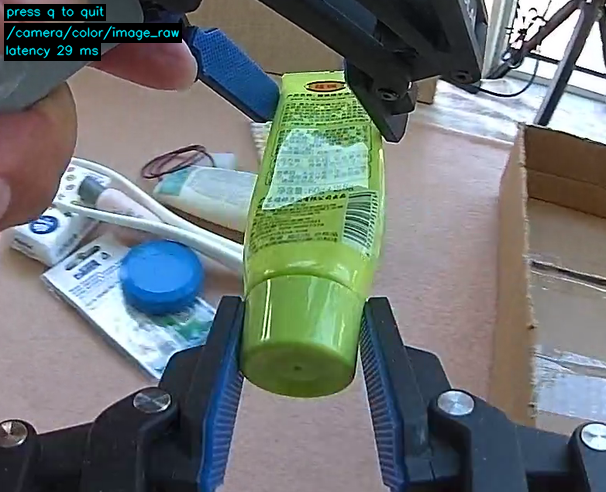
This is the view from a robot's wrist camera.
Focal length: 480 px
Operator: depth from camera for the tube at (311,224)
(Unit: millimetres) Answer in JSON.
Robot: {"value_mm": 120}
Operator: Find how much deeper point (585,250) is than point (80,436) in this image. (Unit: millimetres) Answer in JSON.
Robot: {"value_mm": 229}
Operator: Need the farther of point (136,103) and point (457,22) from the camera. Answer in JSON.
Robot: {"value": "point (136,103)"}
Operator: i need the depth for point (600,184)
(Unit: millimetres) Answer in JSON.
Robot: {"value_mm": 302}
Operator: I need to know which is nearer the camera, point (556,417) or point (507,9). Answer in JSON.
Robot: {"value": "point (556,417)"}
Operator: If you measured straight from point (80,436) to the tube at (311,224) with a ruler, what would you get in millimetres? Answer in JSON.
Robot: {"value_mm": 74}
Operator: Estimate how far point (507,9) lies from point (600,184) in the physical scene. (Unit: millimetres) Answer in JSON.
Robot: {"value_mm": 262}
